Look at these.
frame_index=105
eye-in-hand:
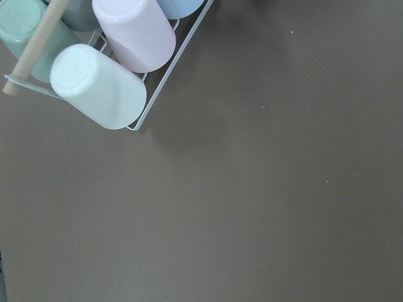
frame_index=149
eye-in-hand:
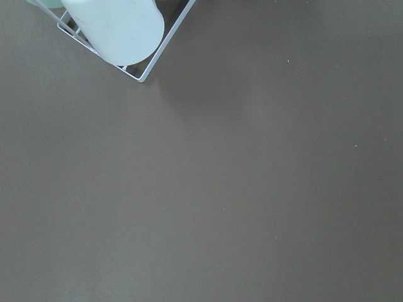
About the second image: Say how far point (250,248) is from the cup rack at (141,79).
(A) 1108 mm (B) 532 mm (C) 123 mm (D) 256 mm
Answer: D
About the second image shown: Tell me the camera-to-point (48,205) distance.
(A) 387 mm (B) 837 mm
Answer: A
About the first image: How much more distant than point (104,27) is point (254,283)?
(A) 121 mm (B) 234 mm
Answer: A
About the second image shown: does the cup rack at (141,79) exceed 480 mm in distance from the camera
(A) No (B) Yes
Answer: A
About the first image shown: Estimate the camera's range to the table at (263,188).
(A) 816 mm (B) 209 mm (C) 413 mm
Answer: C
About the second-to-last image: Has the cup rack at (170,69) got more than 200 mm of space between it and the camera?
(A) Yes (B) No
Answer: A
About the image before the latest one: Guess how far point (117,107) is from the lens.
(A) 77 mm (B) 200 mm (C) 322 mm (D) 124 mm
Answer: C
